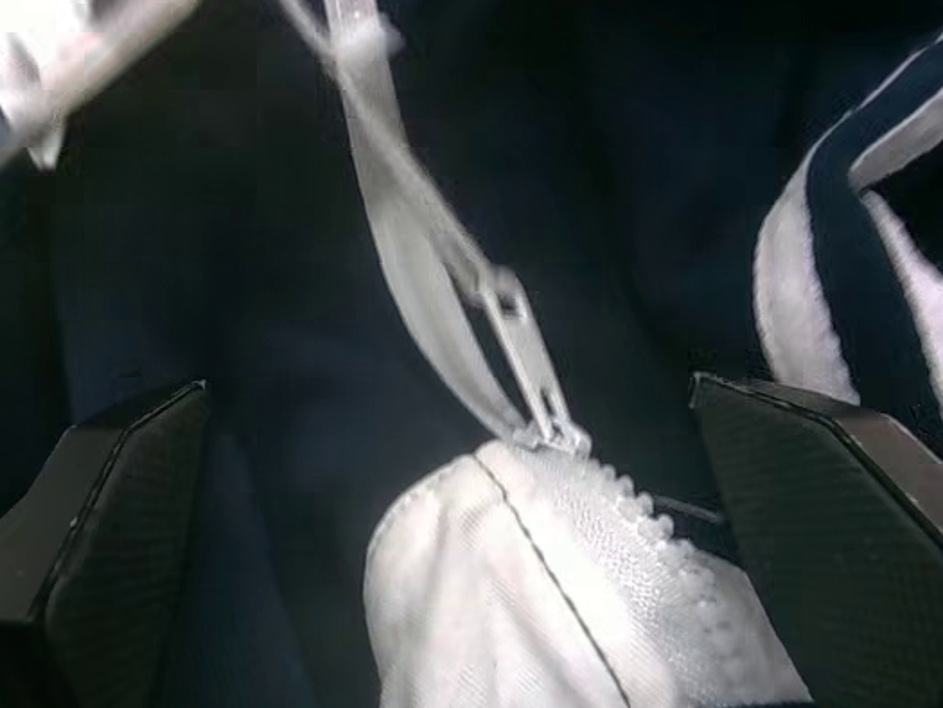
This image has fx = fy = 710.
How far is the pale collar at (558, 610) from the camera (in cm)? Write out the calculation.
Real size ≈ 4.7 cm
Endpoints: (367, 610), (764, 610)
Apparent size = 764 − 367 = 397 px
Depth = focal length × real size ÷ apparent size = 710 × 4.7 ÷ 397 = 8.4 cm
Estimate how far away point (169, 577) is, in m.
0.082
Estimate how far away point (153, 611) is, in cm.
7.7
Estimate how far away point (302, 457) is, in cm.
10.2
